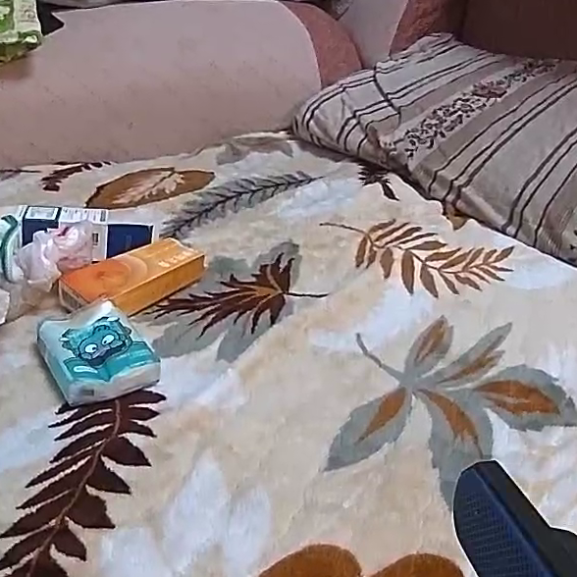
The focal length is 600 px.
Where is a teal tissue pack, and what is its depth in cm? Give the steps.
Location: (95, 355)
Endpoints: (49, 369), (141, 338)
Apparent size = √((141 - 49)² + (369 - 338)²) = 97 px
Real size ≈ 5.6 cm
Distance from the camera = focal length × real size / apparent size = 600 × 5.6 / 97 = 34.6 cm
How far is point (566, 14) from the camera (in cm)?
66.9
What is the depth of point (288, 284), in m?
0.453
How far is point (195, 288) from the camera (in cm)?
45.0
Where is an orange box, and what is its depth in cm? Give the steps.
Location: (133, 280)
Endpoints: (64, 305), (204, 256)
Apparent size = √((204 - 64)² + (305 - 256)²) = 148 px
Real size ≈ 10.7 cm
Distance from the camera = focal length × real size / apparent size = 600 × 10.7 / 148 = 43.4 cm
